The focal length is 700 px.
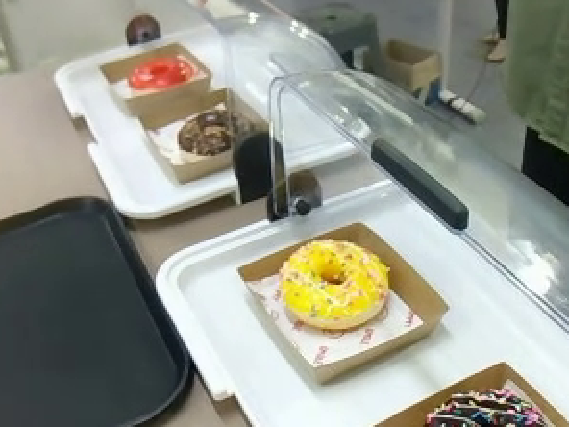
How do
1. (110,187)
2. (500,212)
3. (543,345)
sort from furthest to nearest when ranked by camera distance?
(110,187)
(543,345)
(500,212)

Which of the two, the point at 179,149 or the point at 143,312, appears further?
the point at 179,149

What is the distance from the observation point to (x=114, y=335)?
1.916 ft

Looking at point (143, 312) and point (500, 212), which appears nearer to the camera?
point (500, 212)

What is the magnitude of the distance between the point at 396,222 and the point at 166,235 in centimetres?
22.9

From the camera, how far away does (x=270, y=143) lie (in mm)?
620

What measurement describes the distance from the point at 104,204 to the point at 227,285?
0.198 metres

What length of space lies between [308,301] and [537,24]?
37.9 centimetres

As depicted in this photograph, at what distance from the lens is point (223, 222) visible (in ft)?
2.306

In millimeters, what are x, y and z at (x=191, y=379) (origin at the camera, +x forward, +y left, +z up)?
(537, 74, -130)

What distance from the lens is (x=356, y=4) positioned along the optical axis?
2.815 meters

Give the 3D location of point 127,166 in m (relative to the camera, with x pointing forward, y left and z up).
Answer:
(0.789, 0.179, 0.055)

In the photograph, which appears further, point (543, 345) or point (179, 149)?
point (179, 149)

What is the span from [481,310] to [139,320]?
0.955ft

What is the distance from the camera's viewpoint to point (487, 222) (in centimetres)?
37.9

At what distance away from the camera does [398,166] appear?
1.366 ft

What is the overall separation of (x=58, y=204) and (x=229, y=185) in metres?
0.192

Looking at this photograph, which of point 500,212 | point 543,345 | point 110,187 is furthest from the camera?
point 110,187

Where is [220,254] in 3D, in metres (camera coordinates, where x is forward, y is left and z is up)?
(0.631, 0.058, -0.037)

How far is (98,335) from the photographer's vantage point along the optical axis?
584mm

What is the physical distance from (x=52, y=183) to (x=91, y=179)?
0.049 meters

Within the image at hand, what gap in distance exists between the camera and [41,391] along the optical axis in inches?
21.24

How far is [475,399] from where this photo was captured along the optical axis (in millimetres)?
466
